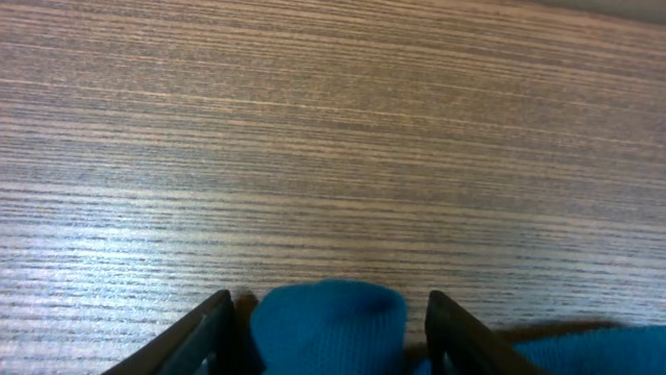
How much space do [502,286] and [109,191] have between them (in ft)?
0.439

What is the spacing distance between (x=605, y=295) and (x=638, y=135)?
70 millimetres

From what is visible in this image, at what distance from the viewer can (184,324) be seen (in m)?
0.072

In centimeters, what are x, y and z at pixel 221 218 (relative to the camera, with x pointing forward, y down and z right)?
(11.0, 1.0, -3.7)

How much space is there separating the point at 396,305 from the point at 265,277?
4.1 centimetres

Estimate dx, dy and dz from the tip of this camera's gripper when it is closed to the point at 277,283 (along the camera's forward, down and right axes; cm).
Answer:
(1.1, -0.4, -1.7)

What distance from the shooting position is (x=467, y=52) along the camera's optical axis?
14.2 cm

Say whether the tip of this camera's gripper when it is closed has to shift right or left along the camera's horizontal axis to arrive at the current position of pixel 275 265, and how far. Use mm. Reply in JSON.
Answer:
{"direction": "left", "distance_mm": 18}

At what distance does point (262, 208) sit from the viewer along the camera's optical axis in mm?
113

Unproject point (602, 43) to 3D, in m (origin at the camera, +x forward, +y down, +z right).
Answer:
(0.151, -0.066, 0.122)

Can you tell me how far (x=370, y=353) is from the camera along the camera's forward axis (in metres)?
0.083

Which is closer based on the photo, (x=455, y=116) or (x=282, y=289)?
(x=282, y=289)

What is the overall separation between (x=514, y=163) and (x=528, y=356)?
0.221 ft

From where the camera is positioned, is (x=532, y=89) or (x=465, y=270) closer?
(x=465, y=270)

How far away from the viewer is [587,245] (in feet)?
0.399

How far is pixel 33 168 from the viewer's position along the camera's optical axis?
0.108 metres

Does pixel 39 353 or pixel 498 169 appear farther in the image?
pixel 498 169

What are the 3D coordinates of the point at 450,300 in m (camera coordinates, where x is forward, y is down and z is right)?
(0.085, 0.028, 0.029)

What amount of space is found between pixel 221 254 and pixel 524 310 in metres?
0.102

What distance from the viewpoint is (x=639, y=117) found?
141mm

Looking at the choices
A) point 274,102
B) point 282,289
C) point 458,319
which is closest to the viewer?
point 458,319

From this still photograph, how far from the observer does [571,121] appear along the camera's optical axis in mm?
137

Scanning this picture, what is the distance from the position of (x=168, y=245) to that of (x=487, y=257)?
0.348ft

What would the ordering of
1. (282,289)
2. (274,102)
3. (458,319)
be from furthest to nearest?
1. (274,102)
2. (282,289)
3. (458,319)

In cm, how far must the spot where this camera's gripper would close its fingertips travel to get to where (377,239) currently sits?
2.9

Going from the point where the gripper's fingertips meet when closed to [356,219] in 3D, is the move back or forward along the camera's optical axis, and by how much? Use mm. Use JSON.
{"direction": "forward", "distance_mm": 20}

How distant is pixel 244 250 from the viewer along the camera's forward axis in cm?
10.8
